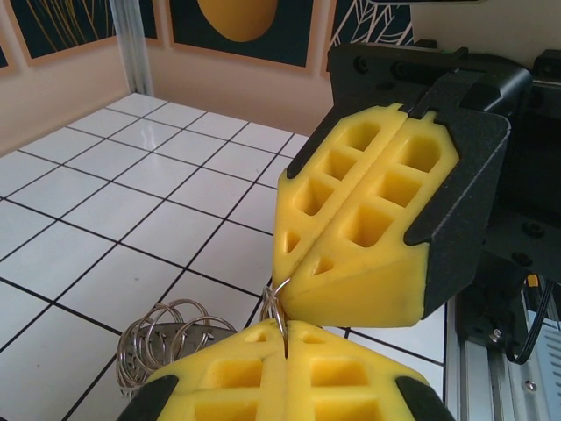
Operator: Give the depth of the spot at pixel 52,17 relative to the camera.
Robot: 62.0 cm
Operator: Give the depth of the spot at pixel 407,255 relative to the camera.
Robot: 8.0 cm
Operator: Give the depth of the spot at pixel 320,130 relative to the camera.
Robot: 11.4 cm
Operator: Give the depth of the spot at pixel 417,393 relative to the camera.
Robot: 5.9 cm
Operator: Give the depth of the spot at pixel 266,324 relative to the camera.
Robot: 8.6 cm
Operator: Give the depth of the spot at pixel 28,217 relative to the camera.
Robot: 46.2 cm
